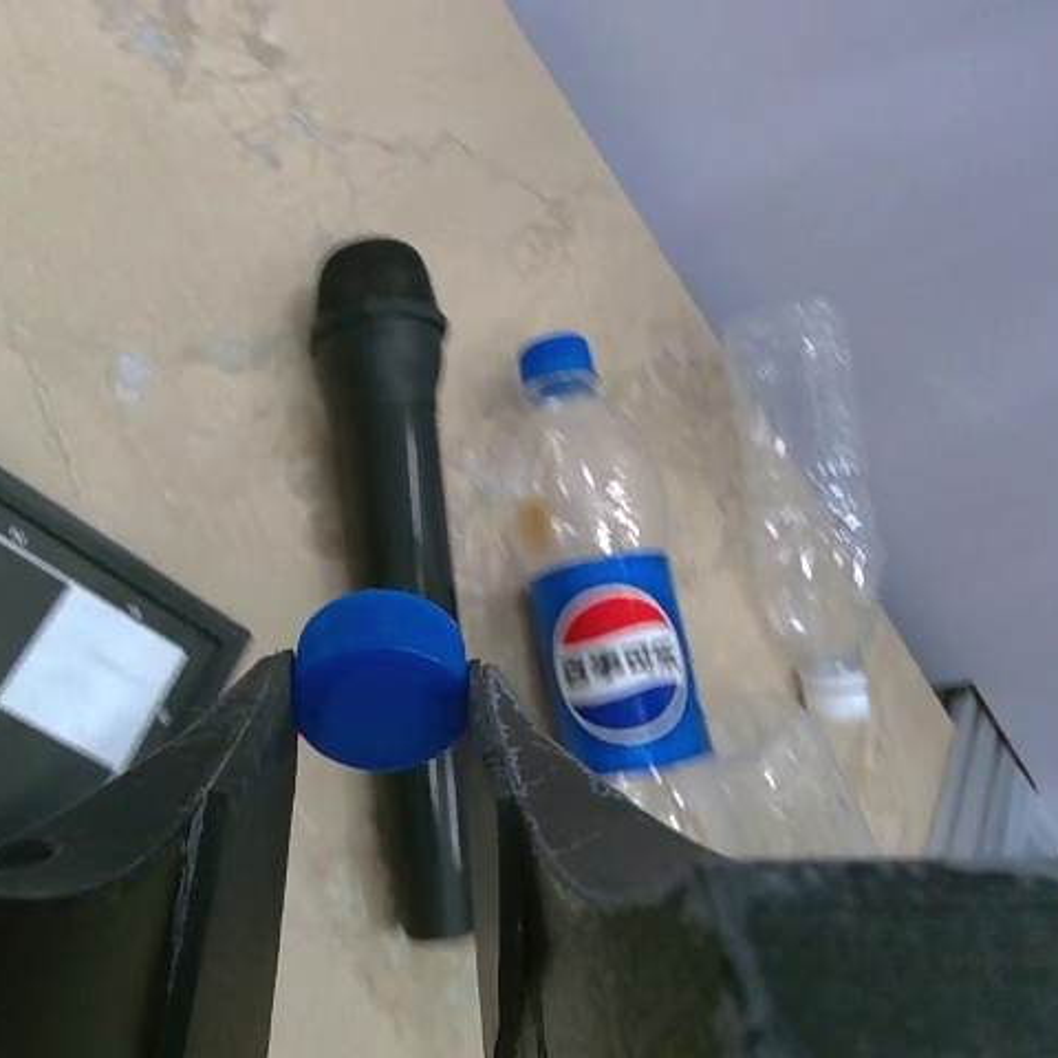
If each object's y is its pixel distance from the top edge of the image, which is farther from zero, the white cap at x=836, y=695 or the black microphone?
the white cap
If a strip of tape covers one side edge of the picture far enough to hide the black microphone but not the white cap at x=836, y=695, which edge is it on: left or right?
left
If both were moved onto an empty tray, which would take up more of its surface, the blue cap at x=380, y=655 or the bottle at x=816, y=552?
the bottle
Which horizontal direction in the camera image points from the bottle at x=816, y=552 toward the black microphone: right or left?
left
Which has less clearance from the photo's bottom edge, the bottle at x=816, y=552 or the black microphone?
the bottle
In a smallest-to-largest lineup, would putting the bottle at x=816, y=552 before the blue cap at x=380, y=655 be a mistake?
yes
